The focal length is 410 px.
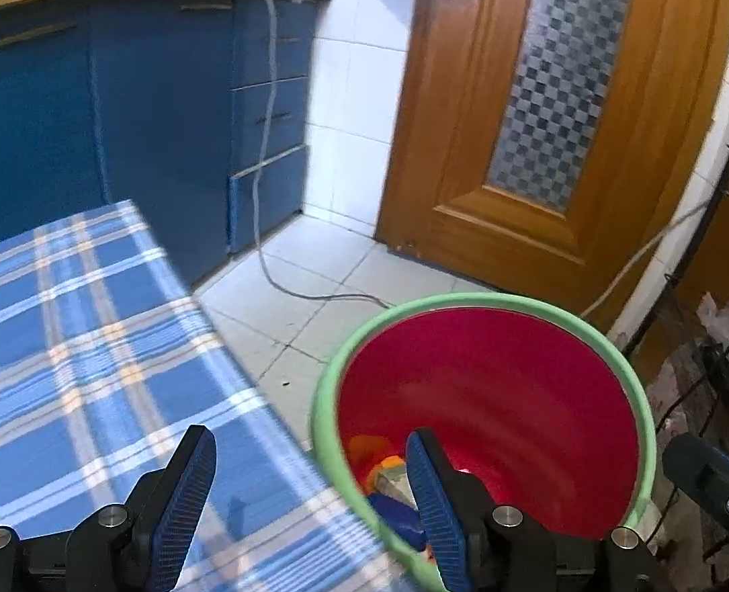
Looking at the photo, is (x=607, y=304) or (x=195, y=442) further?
(x=607, y=304)

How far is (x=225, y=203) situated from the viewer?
1.046 metres

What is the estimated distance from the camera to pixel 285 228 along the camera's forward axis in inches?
54.65

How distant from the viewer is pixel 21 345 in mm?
194

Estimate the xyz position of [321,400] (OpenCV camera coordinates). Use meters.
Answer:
(-0.025, 0.062, 0.243)

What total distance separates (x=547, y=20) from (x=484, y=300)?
93.6cm

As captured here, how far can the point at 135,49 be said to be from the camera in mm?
568

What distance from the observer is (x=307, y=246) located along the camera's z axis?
1334 millimetres

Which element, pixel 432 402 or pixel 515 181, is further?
pixel 515 181

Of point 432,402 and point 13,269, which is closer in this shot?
point 13,269

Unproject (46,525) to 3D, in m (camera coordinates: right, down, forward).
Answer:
(-0.139, 0.101, 0.122)

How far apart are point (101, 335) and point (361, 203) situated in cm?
123.2

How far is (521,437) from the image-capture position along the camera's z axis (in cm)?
39.2

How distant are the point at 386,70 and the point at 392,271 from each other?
62.6 centimetres

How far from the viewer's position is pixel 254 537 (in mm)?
147

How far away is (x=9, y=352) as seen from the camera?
187mm

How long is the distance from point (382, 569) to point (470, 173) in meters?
1.127
